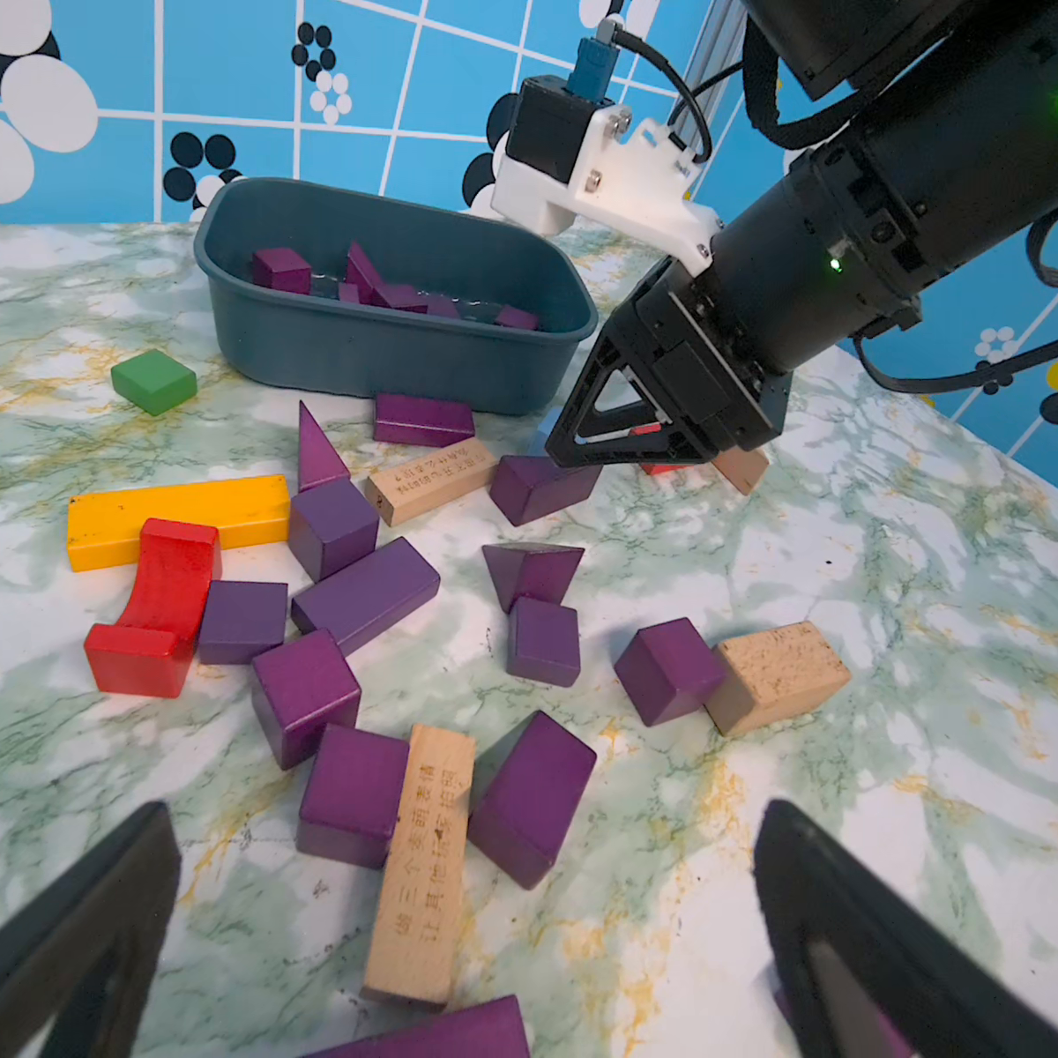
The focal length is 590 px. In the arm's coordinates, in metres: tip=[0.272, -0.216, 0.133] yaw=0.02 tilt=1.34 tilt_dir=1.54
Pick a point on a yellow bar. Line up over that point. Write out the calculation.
Yellow bar: pixel (176, 507)
Where the gripper would land: (366, 1009)
Offset right in the image ≈ -0.105 m
Offset up in the image ≈ 0.160 m
Image right, in the arm's axes = (cos(yaw), sin(yaw)) = (cos(0.02), sin(0.02)) = (1.000, 0.020)
Image up, in the arm's axes = (-sin(yaw), cos(yaw)) = (-0.020, 1.000)
Move = offset right × image right + offset up × image up = -0.105 × (1.000, 0.020) + 0.160 × (-0.020, 1.000) = (-0.108, 0.158) m
Goal = tip + move = (0.272, -0.216) + (-0.108, 0.158) = (0.164, -0.058) m
Length of the move = √((-0.108)² + 0.158²) = 0.191 m
Lined up to begin with (within 0.02 m)? 0.191 ≥ 0.02, so no
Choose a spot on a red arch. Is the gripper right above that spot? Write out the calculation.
Red arch: pixel (157, 606)
Where the gripper would land: (366, 1009)
Offset right in the image ≈ -0.096 m
Offset up in the image ≈ 0.111 m
Image right, in the arm's axes = (cos(yaw), sin(yaw)) = (cos(0.02), sin(0.02)) = (1.000, 0.020)
Image up, in the arm's axes = (-sin(yaw), cos(yaw)) = (-0.020, 1.000)
Move = offset right × image right + offset up × image up = -0.096 × (1.000, 0.020) + 0.111 × (-0.020, 1.000) = (-0.098, 0.109) m
Goal = tip + move = (0.272, -0.216) + (-0.098, 0.109) = (0.174, -0.107) m
Length of the move = √((-0.098)² + 0.109²) = 0.147 m
Lined up (within 0.02 m)? 0.147 ≥ 0.02, so no
